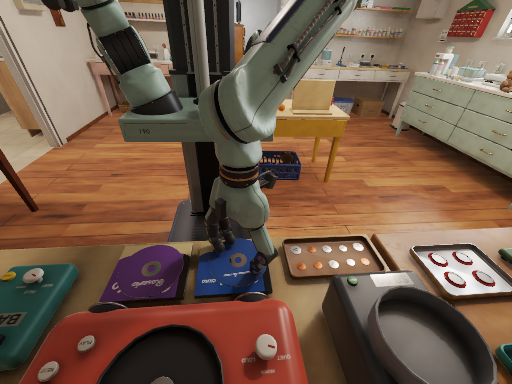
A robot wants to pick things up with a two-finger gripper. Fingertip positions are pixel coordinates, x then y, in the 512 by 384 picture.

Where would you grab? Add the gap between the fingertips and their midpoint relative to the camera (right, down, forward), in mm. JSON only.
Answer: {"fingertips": [[246, 345], [284, 357]], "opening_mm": 47, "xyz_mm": [12, 195, 276]}

